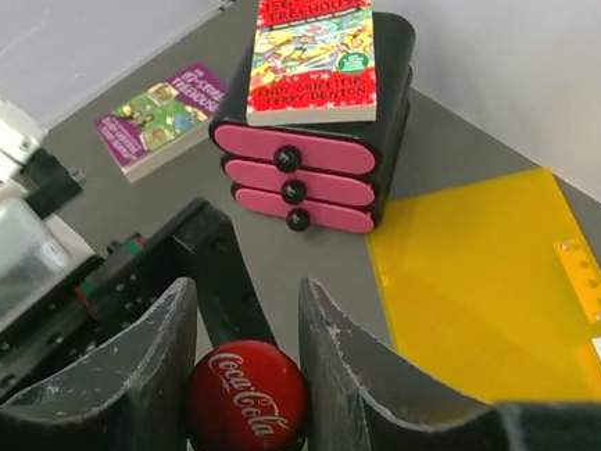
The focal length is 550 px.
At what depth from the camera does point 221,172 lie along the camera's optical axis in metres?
0.768

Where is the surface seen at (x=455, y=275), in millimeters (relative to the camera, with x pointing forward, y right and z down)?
(649, 180, 58)

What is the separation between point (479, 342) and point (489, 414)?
0.610 m

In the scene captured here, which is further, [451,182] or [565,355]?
[451,182]

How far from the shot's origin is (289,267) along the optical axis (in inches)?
26.86

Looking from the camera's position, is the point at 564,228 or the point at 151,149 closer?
the point at 564,228

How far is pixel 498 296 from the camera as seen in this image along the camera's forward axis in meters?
0.628

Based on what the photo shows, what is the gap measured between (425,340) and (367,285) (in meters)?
0.093

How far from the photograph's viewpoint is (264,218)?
0.723 metres

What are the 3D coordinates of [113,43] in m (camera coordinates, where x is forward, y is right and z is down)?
(0.925, -0.329, -0.319)

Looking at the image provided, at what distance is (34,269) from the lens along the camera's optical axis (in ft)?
0.490

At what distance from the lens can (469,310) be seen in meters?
0.625

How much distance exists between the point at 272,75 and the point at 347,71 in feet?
0.257

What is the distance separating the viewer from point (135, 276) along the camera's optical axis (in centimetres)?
19.7

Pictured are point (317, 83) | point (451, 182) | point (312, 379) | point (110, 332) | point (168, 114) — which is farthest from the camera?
point (168, 114)

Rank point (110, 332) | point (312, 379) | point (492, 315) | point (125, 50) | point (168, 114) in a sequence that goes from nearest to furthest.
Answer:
1. point (312, 379)
2. point (110, 332)
3. point (492, 315)
4. point (168, 114)
5. point (125, 50)

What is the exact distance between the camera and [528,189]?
2.272 feet

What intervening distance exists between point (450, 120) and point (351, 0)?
24.4cm

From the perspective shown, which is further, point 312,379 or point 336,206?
point 336,206

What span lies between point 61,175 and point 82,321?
0.066m

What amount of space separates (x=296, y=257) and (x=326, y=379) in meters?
0.605

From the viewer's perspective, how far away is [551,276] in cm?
62.9

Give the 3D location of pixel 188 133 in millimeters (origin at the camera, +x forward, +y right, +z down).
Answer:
(780, -164, -133)
